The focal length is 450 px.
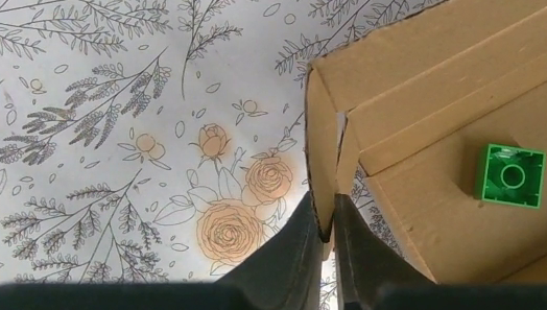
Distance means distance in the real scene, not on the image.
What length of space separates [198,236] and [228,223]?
0.019m

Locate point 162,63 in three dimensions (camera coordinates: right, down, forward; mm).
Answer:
(-62, -52, 265)

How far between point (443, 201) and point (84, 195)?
0.211 meters

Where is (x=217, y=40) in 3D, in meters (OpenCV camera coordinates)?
(-0.031, -0.066, 0.261)

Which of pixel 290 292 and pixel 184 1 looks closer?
pixel 290 292

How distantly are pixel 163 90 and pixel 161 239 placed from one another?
88 millimetres

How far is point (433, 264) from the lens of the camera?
10.09 inches

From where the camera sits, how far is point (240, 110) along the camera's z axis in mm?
266

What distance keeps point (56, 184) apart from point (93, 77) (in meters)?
0.066

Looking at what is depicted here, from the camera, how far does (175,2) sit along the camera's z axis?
0.852ft

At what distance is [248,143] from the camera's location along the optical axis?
0.882 ft

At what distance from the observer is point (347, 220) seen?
112 millimetres

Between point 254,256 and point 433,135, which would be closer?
point 254,256

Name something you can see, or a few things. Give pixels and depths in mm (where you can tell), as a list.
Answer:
- paper box [477, 44]
- green cube [512, 174]: 243 mm

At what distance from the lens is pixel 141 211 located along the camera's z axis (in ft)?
0.913

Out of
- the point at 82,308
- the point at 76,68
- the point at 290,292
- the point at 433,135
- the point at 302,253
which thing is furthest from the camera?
the point at 76,68

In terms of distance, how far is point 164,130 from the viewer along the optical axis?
0.271 metres

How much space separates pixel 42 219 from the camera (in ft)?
0.927
